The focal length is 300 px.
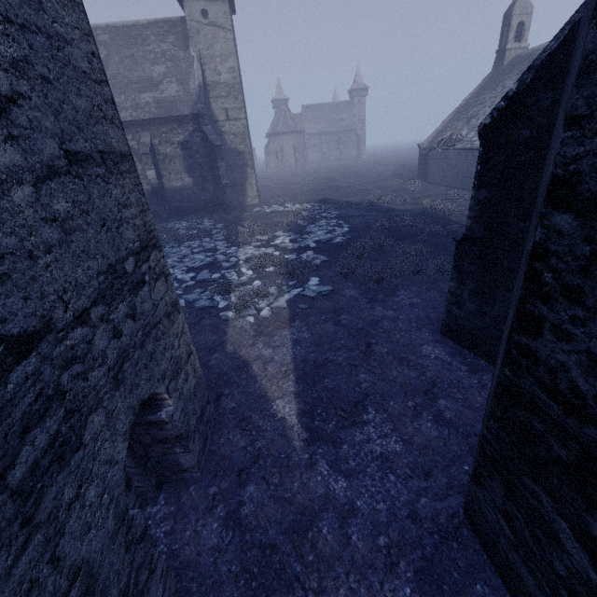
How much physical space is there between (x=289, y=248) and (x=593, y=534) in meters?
12.4

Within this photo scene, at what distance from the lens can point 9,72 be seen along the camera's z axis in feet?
6.08

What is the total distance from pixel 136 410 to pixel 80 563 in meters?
1.10

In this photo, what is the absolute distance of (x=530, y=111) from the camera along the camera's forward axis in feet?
13.3

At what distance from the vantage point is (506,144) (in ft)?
14.6

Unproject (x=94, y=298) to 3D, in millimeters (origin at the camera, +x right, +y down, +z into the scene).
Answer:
(-1632, 4, 2391)

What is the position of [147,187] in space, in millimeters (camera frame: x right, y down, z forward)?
(-11616, -8523, 23016)

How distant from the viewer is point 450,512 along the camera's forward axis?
11.7 feet

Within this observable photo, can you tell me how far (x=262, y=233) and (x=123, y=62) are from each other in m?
17.8

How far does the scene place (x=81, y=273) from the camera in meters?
2.27

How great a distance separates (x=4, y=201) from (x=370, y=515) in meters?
4.51

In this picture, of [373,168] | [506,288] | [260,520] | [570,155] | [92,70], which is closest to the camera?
[570,155]

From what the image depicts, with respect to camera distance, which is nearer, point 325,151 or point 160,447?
point 160,447

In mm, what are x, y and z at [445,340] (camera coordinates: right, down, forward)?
(3215, 908, 6531)

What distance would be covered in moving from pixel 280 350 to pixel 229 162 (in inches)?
892

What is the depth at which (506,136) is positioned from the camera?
4.43 metres

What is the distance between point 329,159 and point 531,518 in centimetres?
8250

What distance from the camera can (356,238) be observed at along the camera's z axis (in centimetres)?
1405

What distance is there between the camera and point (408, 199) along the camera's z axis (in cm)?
2019

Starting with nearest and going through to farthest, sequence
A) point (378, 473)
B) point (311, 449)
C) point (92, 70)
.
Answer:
point (92, 70) < point (378, 473) < point (311, 449)

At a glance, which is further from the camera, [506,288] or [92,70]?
[506,288]

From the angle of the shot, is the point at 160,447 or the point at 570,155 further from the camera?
the point at 160,447

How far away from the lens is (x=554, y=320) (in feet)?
6.51
